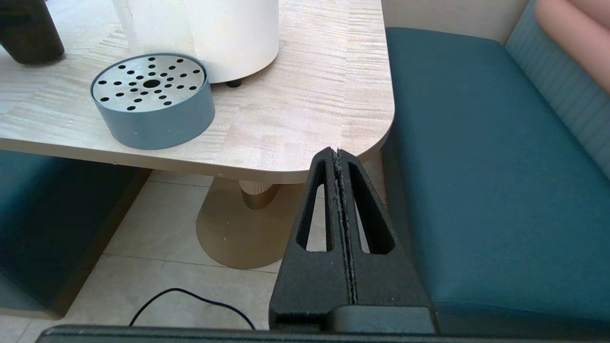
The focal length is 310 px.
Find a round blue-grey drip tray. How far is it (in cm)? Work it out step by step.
Location: (151, 93)
Opposite edges: (101, 114), (209, 87)
Apparent size = √((209 − 101)² + (114 − 87)²) = 111 px
Actual size ≈ 11.2 cm
Distance from the camera = focal length × actual size ÷ apparent size = 310 × 11.2 ÷ 111 = 31.3 cm
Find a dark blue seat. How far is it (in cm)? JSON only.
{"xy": [498, 185], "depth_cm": 72.7}
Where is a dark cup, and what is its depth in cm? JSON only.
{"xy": [30, 41], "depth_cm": 39.1}
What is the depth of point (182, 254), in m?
1.04
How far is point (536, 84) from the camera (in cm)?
108.4
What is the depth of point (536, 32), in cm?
109.5
